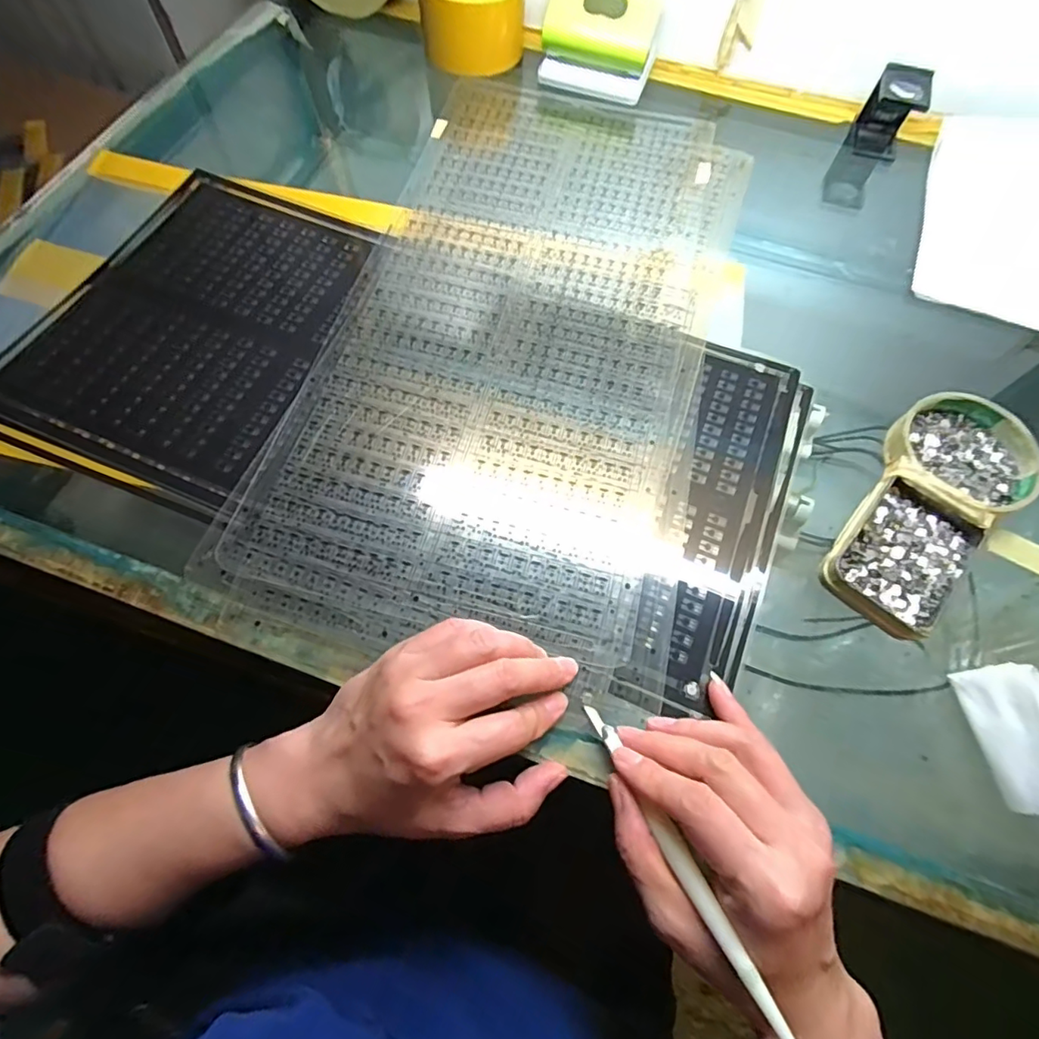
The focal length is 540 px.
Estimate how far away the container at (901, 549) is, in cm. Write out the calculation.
Edge pixels: (933, 502), (862, 616)
Actual size ≈ 7.8 cm
Size in the image = √((933 - 862)² + (616 - 502)²) = 134 px
Depth = focal length × actual size / size in the image = 540 × 7.8 / 134 = 31.4 cm
